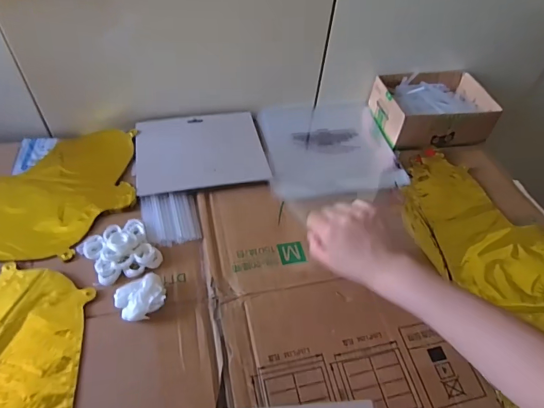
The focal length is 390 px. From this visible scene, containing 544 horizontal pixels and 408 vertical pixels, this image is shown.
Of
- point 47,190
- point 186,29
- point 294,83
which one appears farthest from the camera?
point 294,83

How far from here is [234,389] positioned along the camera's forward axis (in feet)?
1.34

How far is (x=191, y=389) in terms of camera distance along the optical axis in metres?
0.40

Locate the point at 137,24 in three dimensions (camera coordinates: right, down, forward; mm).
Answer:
(-211, -282, 611)

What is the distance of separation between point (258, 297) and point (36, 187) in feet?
1.18

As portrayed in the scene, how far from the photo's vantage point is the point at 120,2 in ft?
1.90

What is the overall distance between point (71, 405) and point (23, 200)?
297 mm

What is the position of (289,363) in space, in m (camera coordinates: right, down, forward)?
(0.020, 0.177, 0.431)

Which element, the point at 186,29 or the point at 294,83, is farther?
the point at 294,83

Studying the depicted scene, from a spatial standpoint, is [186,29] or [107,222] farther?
[186,29]

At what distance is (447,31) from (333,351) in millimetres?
621

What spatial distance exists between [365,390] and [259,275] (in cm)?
17.7

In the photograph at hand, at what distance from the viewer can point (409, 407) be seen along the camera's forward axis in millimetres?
415

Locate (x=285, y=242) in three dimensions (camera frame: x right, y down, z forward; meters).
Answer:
(0.019, 0.053, 0.531)

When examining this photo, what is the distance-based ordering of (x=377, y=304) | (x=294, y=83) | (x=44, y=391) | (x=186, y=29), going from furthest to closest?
(x=294, y=83)
(x=186, y=29)
(x=377, y=304)
(x=44, y=391)

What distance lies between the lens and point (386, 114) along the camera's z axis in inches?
26.53

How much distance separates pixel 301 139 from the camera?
0.67m

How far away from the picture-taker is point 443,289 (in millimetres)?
378

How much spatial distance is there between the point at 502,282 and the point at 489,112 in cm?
29.9

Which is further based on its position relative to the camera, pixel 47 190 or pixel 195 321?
pixel 47 190

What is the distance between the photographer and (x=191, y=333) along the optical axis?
0.44 metres

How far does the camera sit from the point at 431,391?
1.397 feet

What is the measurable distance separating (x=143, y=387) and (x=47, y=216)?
274mm
